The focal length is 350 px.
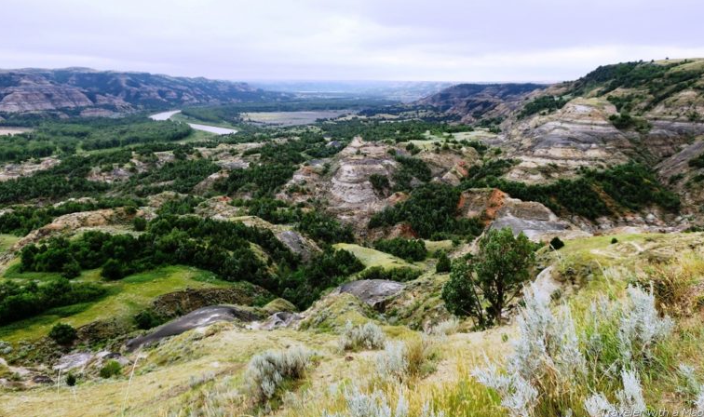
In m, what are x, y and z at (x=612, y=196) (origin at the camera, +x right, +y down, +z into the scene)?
(48.17, -2.10, 65.45)

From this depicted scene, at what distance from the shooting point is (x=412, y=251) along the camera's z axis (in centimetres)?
5266

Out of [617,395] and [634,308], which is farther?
[634,308]

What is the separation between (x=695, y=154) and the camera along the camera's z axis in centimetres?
7174

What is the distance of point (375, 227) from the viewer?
2674 inches

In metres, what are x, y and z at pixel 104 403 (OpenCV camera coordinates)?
(-8.52, 6.74, 12.16)

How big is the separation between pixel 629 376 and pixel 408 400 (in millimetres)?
1982

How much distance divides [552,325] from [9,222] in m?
78.5

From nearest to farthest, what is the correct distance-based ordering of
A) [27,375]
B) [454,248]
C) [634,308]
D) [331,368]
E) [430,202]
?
[634,308] < [331,368] < [27,375] < [454,248] < [430,202]

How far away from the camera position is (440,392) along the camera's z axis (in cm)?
408

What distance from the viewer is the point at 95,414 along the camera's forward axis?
10.8 m

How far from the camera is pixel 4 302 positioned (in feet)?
78.6

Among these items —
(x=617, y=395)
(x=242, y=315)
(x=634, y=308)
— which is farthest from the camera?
(x=242, y=315)

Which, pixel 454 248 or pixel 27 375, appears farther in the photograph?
pixel 454 248

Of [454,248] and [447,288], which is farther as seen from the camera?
[454,248]

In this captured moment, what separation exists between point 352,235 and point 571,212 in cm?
3869

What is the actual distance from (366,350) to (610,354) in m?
7.73

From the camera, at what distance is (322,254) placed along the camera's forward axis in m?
49.5

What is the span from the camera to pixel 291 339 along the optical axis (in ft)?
56.6

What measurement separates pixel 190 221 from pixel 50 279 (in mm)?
17607

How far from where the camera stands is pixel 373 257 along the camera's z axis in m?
48.6

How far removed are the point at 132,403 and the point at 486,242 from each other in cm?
1946

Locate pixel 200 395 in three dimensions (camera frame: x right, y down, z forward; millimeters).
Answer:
(-3969, 4905, 9250)
